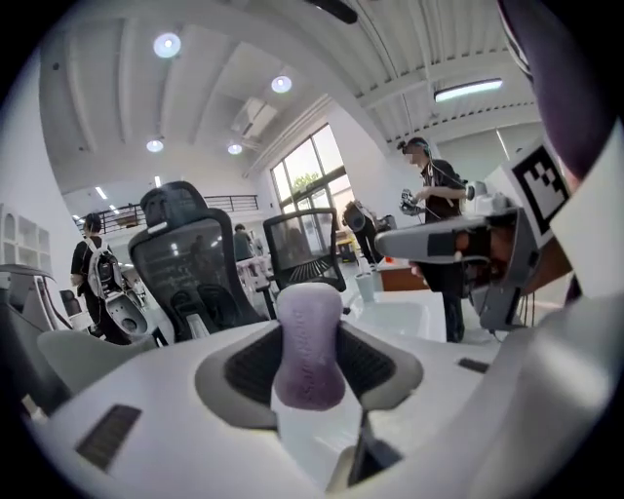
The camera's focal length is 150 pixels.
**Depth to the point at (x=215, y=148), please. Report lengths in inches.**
169.6 in

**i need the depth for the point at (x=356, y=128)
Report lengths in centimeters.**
310.1 cm

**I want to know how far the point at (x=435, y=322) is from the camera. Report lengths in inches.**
13.1 in

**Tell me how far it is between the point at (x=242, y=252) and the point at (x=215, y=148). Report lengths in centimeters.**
471.0 cm

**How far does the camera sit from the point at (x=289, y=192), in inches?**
207.8 in

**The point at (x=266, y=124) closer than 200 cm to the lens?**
no

